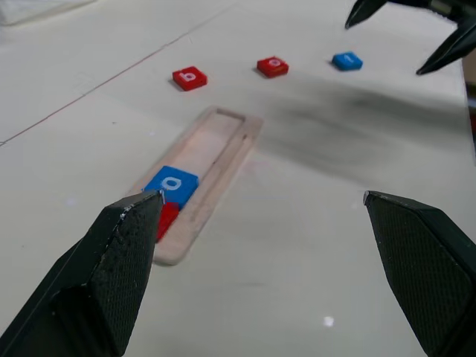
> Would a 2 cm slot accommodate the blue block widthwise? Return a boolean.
False
